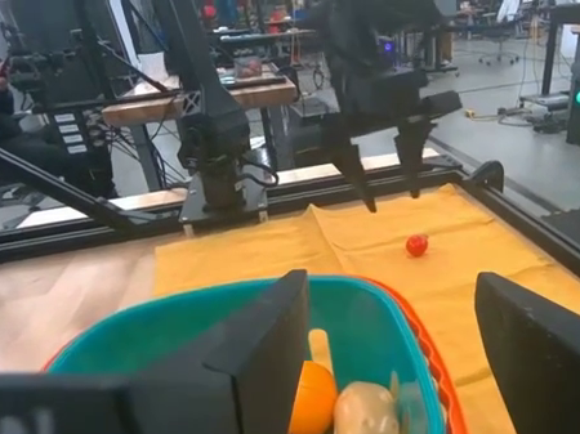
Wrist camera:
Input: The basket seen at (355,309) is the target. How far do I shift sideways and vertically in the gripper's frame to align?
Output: left 0.9 cm and down 10.1 cm
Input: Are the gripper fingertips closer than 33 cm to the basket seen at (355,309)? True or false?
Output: true
